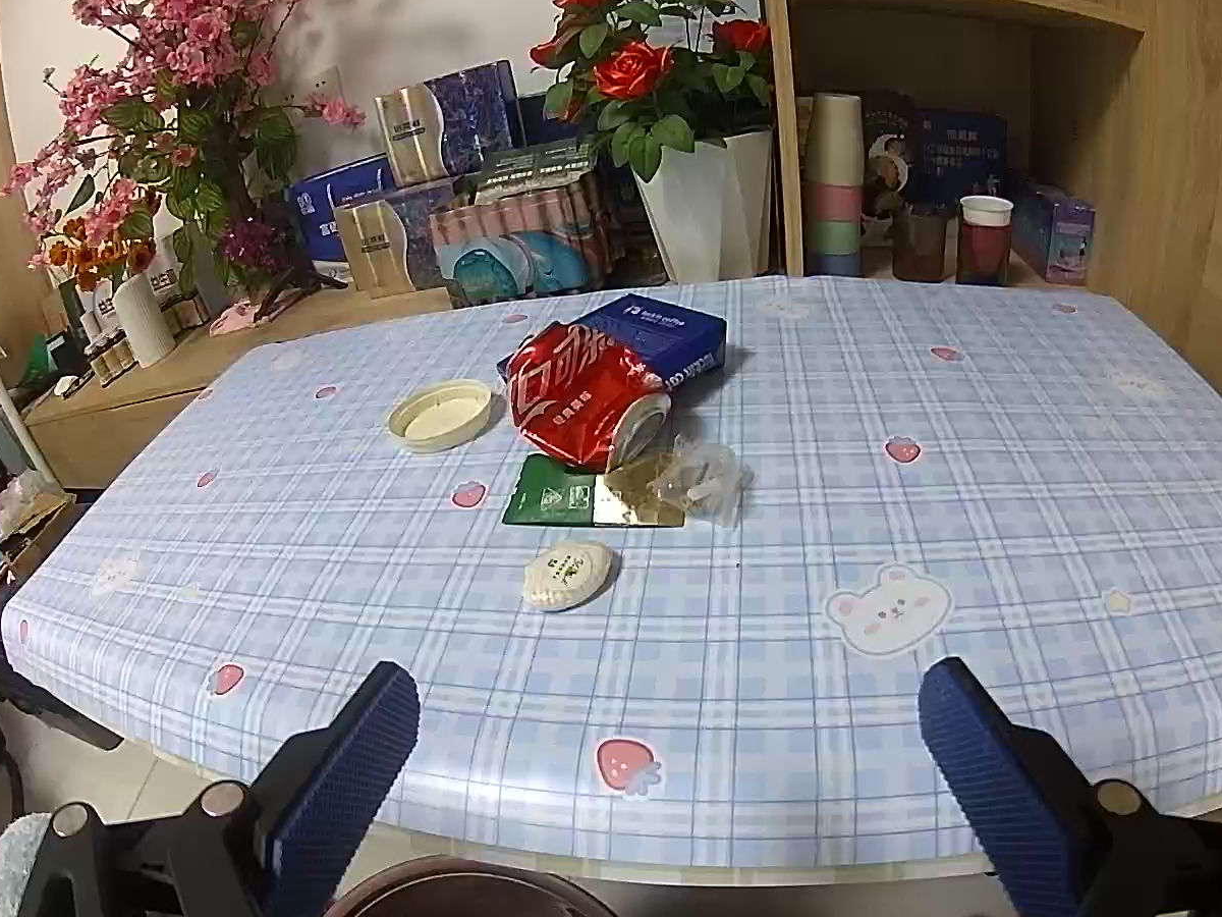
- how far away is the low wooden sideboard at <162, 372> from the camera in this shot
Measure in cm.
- Roughly 93.2 centimeters from the viewpoint.
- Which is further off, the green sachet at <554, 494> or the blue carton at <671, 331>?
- The blue carton is more distant.
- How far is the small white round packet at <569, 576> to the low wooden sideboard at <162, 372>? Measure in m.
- About 1.171 meters.
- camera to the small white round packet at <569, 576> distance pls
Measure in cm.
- Estimated at 33.1 centimeters.
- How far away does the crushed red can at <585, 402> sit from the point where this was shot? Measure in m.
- Somewhere near 0.413 meters.
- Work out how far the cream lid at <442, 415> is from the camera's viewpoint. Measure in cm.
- About 51.3 centimeters.
